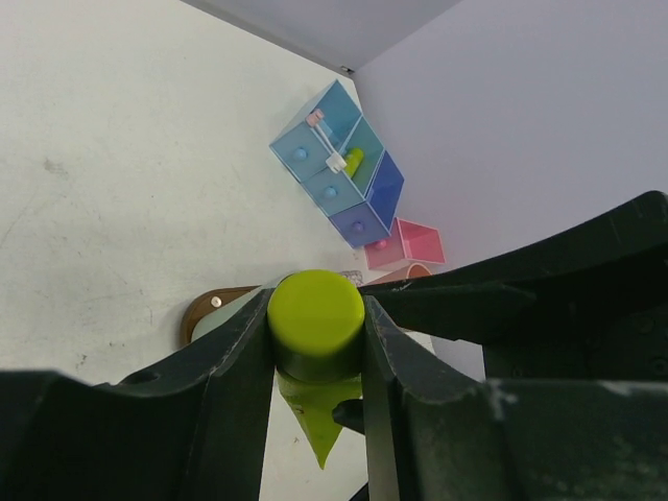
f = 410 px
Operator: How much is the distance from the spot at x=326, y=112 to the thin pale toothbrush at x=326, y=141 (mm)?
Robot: roughly 123 mm
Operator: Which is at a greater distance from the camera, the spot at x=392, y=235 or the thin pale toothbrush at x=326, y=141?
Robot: I'd go with the spot at x=392, y=235.
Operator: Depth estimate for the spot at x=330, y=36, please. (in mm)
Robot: Depth: 783 mm.
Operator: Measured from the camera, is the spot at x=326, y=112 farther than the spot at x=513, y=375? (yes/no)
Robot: Yes
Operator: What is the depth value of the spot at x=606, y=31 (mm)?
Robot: Roughly 651 mm.
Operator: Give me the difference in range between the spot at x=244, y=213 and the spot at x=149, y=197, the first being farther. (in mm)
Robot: 100 mm behind.
